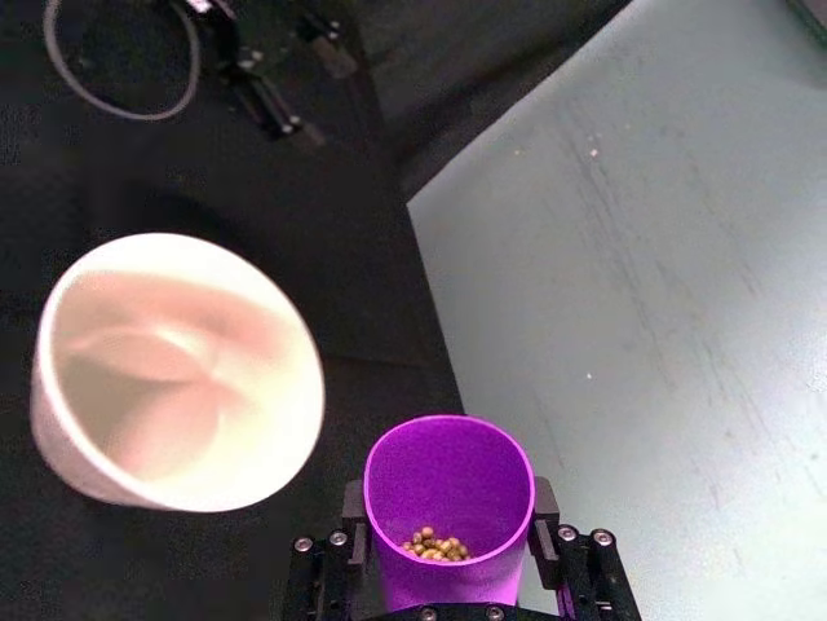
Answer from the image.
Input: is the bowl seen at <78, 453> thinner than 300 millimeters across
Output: yes
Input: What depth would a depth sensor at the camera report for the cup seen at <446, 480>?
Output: 171 millimeters
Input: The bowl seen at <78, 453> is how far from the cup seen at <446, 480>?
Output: 133 millimeters
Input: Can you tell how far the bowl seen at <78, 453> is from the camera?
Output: 183 millimeters
